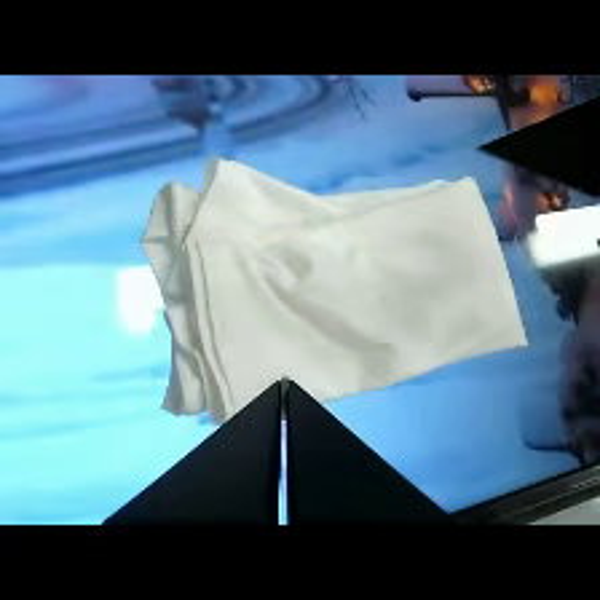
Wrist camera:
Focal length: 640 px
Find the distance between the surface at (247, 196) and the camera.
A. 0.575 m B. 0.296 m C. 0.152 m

A

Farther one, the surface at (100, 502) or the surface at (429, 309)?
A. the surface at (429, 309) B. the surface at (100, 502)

A

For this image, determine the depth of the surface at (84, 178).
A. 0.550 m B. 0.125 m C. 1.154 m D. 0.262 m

A

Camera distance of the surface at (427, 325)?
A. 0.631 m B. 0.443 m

A

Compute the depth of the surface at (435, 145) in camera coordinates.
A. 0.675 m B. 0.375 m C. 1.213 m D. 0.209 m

A

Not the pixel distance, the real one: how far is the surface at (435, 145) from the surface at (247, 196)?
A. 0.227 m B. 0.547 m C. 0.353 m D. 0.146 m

A

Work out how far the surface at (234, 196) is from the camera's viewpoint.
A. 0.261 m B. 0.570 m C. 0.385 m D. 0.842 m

B

